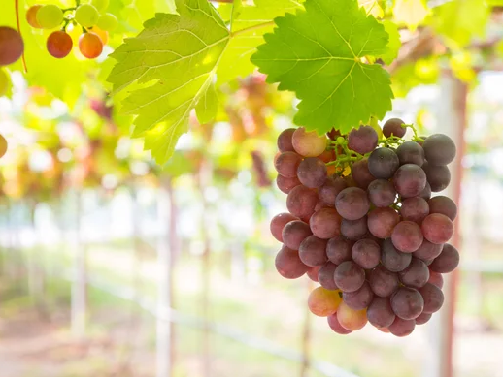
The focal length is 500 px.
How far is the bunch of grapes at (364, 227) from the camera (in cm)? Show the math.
Edge pixels: (394, 119), (395, 336)
True span ~ 22.7 cm
Apparent span = sqrt((395 - 394)**2 + (336 - 119)**2) = 217 px
Depth = focal length * true span / apparent span = 500 * 22.7 / 217 = 52.3 cm
